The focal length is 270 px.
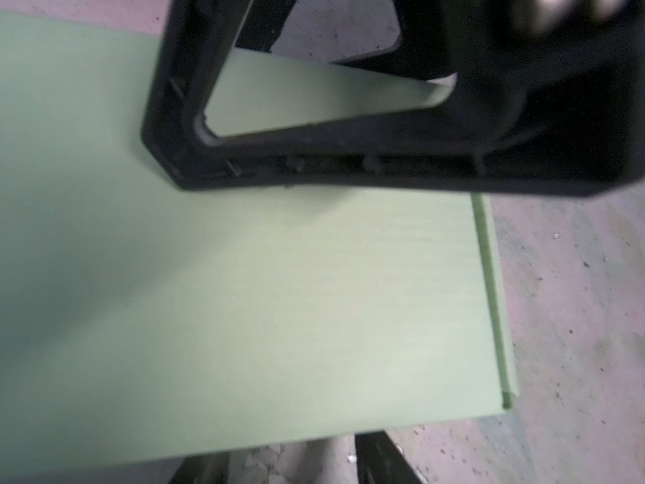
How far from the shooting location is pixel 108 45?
7.7 cm

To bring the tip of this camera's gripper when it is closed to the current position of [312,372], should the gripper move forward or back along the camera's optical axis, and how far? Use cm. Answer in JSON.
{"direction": "back", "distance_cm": 2.1}

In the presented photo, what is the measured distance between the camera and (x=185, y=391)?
0.056m

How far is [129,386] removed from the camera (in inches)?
2.09

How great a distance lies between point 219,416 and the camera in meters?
0.057

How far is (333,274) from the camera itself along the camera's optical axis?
0.077 m

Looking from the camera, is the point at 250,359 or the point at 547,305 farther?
the point at 547,305

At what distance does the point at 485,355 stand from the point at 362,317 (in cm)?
4.3

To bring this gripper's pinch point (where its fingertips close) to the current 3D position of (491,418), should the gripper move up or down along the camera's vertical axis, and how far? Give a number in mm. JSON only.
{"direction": "down", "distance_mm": 18}

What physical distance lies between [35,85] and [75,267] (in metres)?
0.050

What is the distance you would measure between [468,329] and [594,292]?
14.3cm

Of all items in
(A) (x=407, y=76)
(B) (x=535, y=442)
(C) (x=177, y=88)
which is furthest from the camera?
(B) (x=535, y=442)

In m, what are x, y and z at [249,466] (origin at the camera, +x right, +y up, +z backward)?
(-0.027, -0.076, -0.090)

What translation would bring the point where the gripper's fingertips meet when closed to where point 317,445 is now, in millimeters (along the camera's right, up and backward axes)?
(10, -15, -11)

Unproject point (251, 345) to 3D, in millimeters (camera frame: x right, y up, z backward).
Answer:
(-18, -24, -64)

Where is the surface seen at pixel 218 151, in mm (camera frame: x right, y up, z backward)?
(-23, 18, -59)

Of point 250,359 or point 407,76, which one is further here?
point 407,76

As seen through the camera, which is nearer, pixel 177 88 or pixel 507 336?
pixel 177 88

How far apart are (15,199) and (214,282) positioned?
53 mm

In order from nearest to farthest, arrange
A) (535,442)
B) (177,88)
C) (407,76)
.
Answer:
(177,88) < (407,76) < (535,442)

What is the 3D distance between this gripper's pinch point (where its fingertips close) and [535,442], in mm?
124

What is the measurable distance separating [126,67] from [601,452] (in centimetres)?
25.1

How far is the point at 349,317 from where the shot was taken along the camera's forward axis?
0.076m

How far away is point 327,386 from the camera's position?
69 millimetres

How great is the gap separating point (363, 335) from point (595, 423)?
0.517 feet

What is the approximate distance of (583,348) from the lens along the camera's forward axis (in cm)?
16.1

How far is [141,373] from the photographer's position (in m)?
0.054
